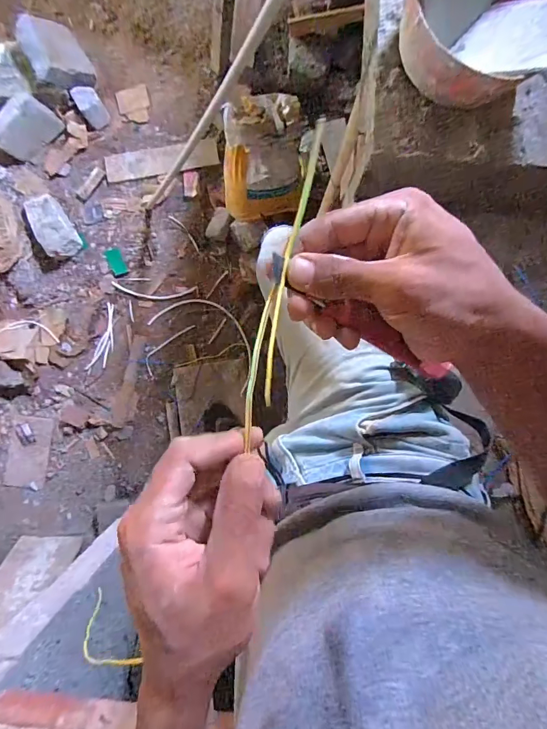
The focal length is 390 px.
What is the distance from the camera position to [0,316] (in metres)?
1.376

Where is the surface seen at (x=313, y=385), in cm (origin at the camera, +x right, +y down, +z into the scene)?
(5.2, 2.8, 51.5)

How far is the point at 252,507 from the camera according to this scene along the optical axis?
21.9 cm

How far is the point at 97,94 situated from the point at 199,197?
462 millimetres

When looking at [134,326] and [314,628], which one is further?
[134,326]

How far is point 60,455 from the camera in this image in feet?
4.619

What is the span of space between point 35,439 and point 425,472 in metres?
1.432

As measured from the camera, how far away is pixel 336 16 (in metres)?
1.237

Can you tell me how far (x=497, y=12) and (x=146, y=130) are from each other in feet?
4.074

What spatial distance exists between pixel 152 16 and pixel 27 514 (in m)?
1.759

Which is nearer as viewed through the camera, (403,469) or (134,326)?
(403,469)

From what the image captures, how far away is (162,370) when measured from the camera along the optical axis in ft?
4.581

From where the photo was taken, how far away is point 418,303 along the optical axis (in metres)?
0.206

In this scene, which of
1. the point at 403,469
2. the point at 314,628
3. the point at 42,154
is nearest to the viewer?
the point at 314,628

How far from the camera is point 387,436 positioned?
0.434 meters

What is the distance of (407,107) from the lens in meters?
0.475

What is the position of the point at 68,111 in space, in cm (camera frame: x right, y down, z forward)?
(-67.5, -83.3, 129.6)

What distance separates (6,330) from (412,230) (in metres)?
1.537

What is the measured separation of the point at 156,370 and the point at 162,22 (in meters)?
1.184

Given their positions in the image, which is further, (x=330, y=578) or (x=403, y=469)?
(x=403, y=469)

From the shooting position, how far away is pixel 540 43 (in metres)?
0.398

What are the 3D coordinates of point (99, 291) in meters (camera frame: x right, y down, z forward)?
(-0.610, -0.255, 1.381)

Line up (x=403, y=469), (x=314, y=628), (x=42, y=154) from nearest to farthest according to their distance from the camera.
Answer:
(x=314, y=628) < (x=403, y=469) < (x=42, y=154)
